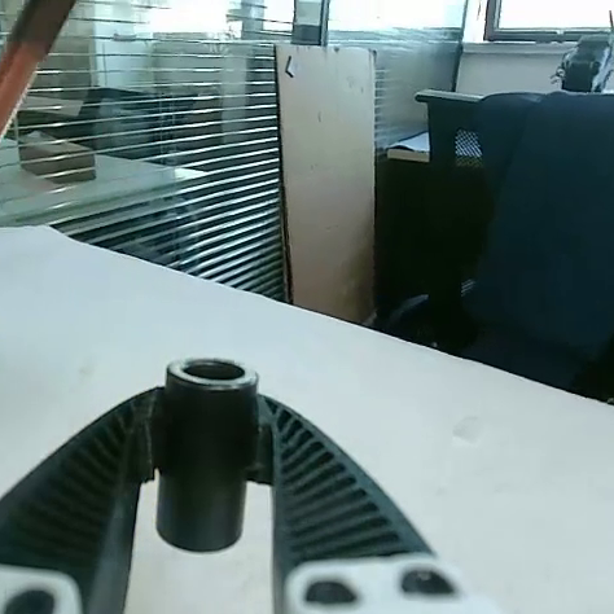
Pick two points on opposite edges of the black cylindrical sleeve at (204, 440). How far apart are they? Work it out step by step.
True span ≈ 4.3 cm
Opposite edges: (202, 551), (207, 358)
Span in pixels = √((207 - 202)² + (551 - 358)²) = 193 px
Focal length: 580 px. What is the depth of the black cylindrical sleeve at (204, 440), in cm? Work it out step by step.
Distance = focal length · true span / span in pixels = 580 · 4.3 / 193 = 12.9 cm
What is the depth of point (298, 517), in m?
0.092
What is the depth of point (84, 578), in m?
0.080
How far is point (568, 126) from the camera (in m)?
0.546
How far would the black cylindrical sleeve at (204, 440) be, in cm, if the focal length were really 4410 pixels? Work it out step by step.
Distance = focal length · true span / span in pixels = 4410 · 4.3 / 193 = 98.3 cm
